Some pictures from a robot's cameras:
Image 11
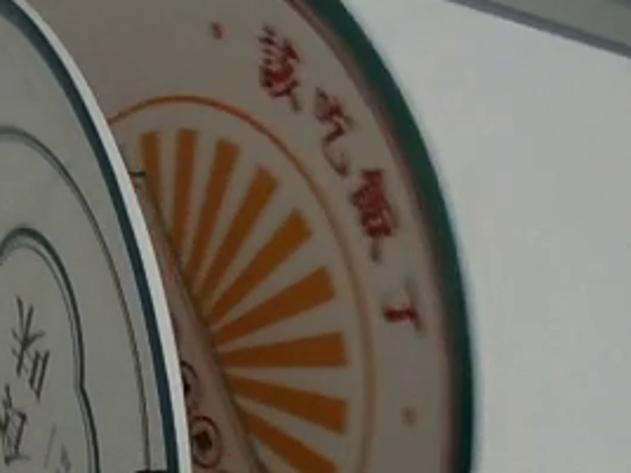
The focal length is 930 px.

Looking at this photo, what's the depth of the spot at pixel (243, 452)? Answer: around 7 in
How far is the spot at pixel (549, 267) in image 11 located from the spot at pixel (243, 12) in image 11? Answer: around 13 in
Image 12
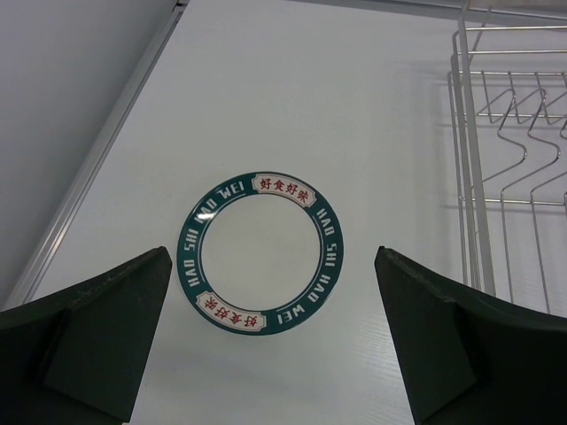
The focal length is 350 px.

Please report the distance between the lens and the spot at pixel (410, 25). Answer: around 20 in
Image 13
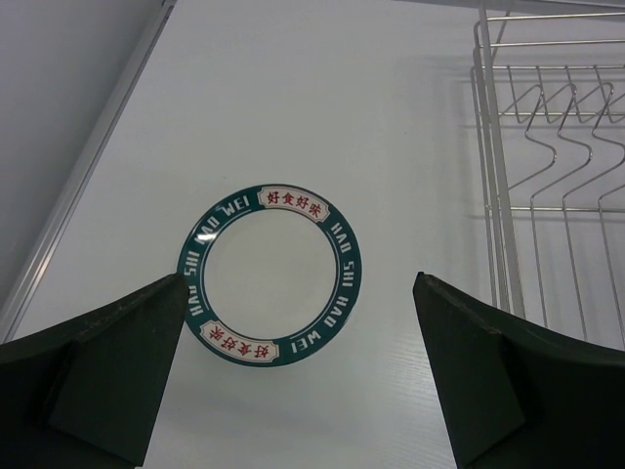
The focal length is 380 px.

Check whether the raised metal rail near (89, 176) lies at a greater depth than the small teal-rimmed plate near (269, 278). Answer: yes
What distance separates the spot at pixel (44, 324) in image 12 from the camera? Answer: around 3 in
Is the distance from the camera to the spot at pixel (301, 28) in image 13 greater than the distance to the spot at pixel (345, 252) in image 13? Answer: yes
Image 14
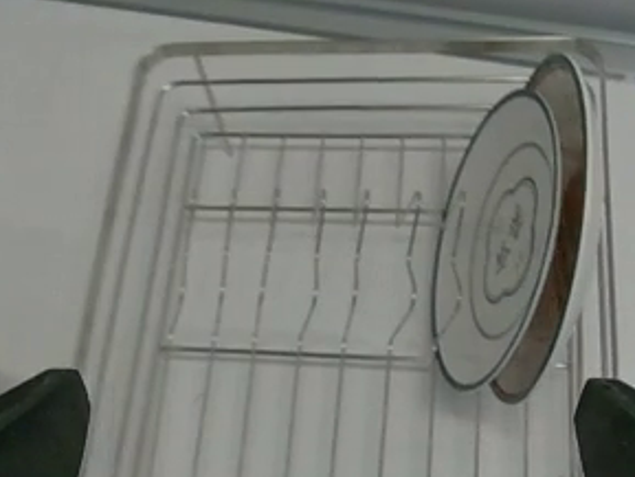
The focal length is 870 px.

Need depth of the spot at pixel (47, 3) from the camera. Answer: around 31 in
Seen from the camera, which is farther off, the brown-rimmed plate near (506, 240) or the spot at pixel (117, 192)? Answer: the spot at pixel (117, 192)
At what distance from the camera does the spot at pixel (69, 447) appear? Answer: around 6 in
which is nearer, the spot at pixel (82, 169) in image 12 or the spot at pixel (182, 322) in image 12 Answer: the spot at pixel (182, 322) in image 12
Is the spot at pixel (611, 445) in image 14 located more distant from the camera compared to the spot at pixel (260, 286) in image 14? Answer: no
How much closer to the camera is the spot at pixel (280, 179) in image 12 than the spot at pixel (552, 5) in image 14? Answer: 11 in
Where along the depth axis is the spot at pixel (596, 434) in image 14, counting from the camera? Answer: around 5 in
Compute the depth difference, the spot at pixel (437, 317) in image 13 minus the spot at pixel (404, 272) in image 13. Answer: around -10 in
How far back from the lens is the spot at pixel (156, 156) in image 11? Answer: around 8 in
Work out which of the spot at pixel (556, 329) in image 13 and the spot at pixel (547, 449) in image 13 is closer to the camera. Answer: the spot at pixel (547, 449) in image 13
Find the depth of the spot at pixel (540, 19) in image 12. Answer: around 19 in
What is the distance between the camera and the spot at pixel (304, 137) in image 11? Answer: around 7 in
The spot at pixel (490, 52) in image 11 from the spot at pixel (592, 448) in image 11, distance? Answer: around 8 in
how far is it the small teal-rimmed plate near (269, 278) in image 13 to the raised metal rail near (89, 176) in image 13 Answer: around 10 in
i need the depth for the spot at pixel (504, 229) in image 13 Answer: around 15 in
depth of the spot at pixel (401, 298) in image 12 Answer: around 5 in
